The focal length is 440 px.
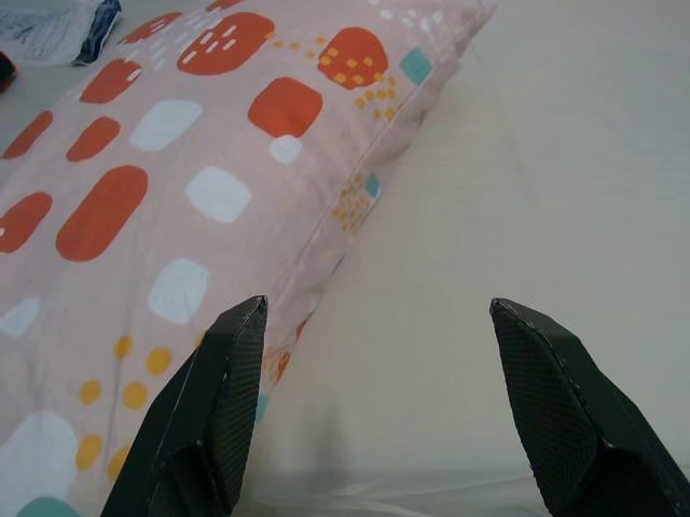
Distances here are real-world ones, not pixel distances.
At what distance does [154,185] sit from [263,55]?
0.143 meters

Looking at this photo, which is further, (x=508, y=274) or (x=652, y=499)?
(x=508, y=274)

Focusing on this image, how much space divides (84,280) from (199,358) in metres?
0.217

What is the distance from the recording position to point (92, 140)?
324mm

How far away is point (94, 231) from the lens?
0.274 meters

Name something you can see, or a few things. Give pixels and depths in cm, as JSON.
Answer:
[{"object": "sheet", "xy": [508, 217], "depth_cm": 42.8}]

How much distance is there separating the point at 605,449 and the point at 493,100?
54.9 cm

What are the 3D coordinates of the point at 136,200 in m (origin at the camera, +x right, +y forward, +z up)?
(-0.132, 0.281, 0.035)

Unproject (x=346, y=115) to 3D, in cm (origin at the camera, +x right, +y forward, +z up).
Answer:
(0.2, 33.7, 10.6)

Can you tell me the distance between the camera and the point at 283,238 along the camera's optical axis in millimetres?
287

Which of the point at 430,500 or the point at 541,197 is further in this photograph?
the point at 541,197

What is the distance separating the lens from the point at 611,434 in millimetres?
66

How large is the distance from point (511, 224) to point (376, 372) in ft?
0.650

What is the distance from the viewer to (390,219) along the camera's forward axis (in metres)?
0.425

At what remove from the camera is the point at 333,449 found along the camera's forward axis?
0.309m

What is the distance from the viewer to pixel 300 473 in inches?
11.98

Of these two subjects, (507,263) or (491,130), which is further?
(491,130)

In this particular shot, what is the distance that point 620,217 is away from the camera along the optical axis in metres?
0.428
